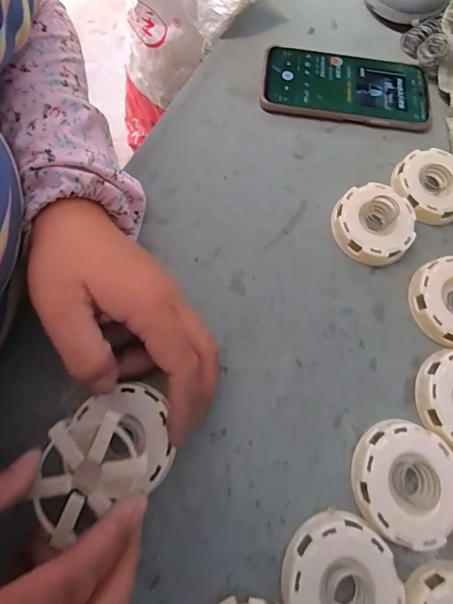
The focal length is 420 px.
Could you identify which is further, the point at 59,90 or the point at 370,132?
the point at 370,132

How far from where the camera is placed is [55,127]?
28.9 cm

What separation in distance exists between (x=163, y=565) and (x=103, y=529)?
0.082 metres

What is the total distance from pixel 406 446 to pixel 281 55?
1.131ft

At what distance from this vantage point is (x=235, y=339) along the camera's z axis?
13.02 inches

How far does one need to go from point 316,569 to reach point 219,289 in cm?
17.4

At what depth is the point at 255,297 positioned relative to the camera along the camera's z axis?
0.337 metres

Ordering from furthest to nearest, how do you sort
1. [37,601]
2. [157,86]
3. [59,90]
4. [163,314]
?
[157,86]
[59,90]
[163,314]
[37,601]

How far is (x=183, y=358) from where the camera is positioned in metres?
0.275

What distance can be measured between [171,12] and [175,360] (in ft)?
1.446

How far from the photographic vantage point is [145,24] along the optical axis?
507 millimetres

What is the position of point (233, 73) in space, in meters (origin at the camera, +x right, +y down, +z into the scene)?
(0.006, -0.229, 0.379)

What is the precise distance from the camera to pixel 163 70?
22.38 inches

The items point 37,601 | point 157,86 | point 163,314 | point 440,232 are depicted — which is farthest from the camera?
point 157,86

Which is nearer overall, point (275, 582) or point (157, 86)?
point (275, 582)

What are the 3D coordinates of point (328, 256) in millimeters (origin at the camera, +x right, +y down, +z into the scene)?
(85, -41, 346)

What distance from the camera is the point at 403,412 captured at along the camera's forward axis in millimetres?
322

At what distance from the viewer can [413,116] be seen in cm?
36.4

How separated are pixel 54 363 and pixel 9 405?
0.034 metres

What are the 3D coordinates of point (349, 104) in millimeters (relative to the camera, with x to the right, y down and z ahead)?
(119, -190, 364)

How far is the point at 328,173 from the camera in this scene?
1.182ft

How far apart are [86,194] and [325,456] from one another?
23.5 centimetres

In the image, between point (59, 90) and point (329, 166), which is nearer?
point (59, 90)
